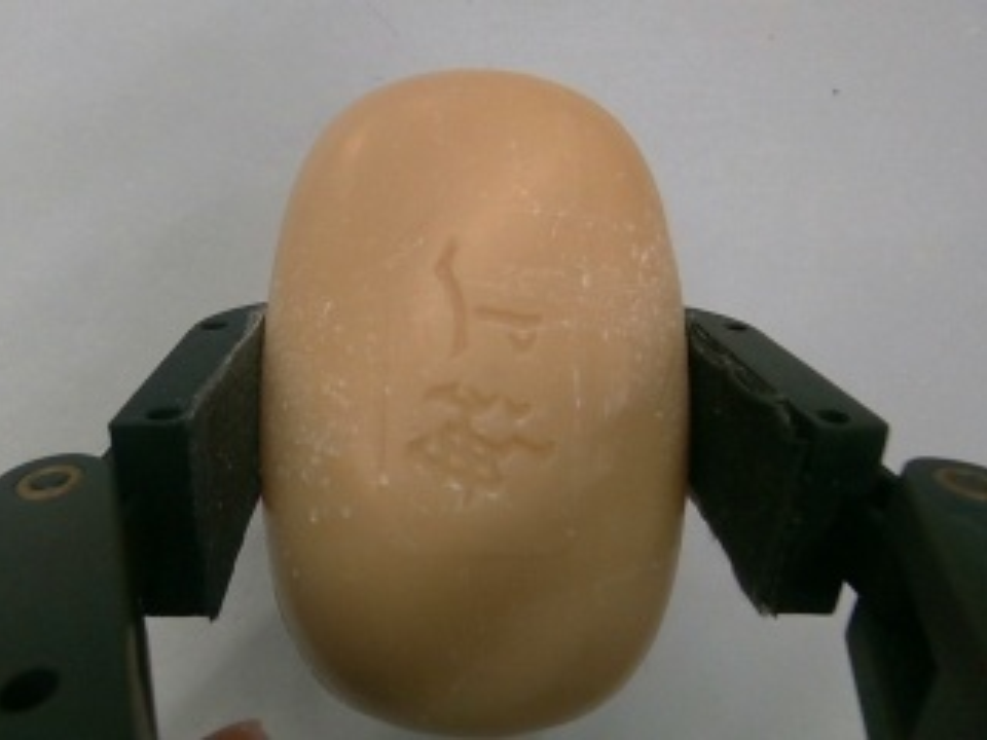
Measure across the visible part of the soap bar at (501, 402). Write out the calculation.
True size ≈ 5.7 cm
Edges: (263, 402), (686, 402)
Size in pixels = 686 − 263 = 423 px
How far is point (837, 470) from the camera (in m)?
0.072
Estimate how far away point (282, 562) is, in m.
0.087
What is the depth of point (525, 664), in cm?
8.1
